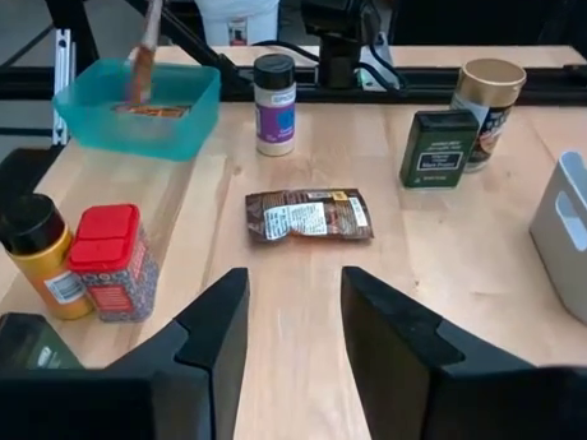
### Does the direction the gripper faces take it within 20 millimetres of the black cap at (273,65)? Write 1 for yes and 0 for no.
0

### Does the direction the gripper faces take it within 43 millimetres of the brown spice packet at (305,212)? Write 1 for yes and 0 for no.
0

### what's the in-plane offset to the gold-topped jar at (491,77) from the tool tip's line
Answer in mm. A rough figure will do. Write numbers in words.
Right two hundred thirty-one millimetres, up thirty-eight millimetres

